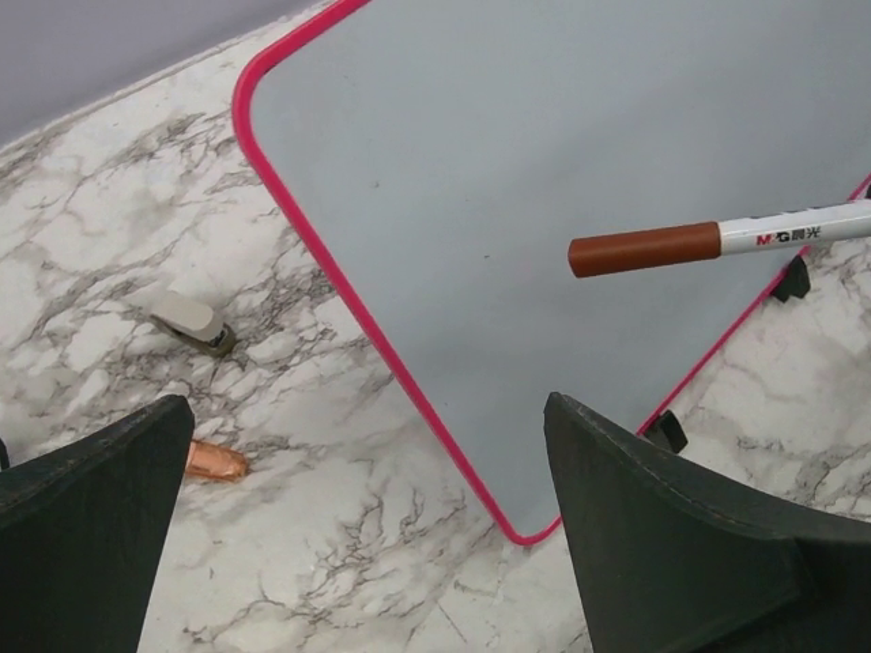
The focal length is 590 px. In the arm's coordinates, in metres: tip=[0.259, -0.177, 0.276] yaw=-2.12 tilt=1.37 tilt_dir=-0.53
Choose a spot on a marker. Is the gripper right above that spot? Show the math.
Marker: pixel (636, 250)
Going straight down, the gripper lands at: (417, 556)
Error right in the image ≈ 0.078 m
Error up in the image ≈ 0.049 m
Image right, in the arm's axes = (cos(yaw), sin(yaw)) = (cos(-2.12), sin(-2.12)) = (-0.522, -0.853)
Image up, in the arm's axes = (-sin(yaw), cos(yaw)) = (0.853, -0.522)
Move = error right × image right + error up × image up = 0.078 × (-0.522, -0.853) + 0.049 × (0.853, -0.522) = (0.001, -0.092) m
New position = tip + move = (0.259, -0.177) + (0.001, -0.092) = (0.260, -0.269) m
Distance to move = √(0.001² + (-0.092)²) = 0.092 m
Lined up (within 0.02 m)? 0.092 ≥ 0.02, so no
